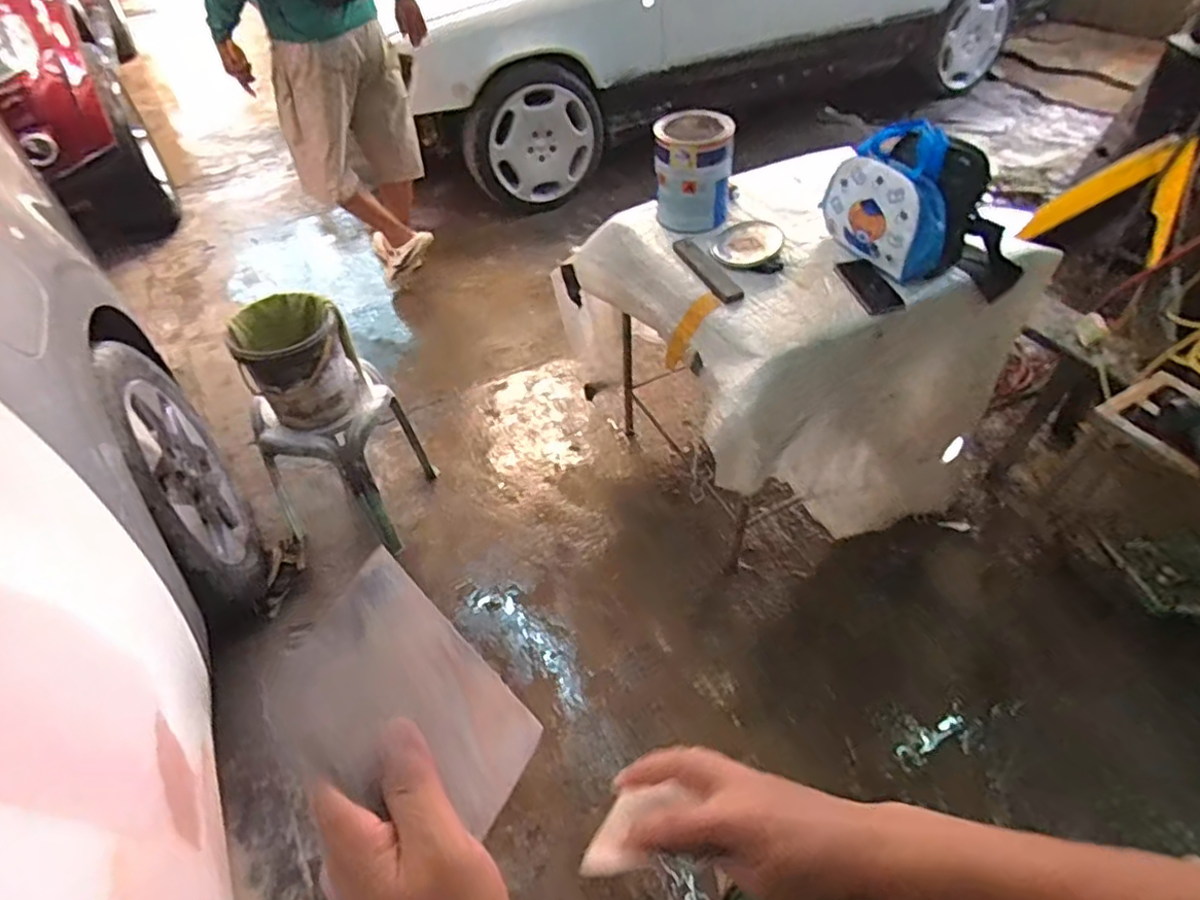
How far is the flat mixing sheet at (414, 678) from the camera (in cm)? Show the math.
Edges: (303, 627), (496, 819)
True size ≈ 13.3 cm
Apparent size = √((496 − 303)² + (819 − 627)²) = 272 px
Focal length ≈ 660 px
Distance from the camera = focal length × true size ÷ apparent size = 660 × 13.3 ÷ 272 = 32.3 cm
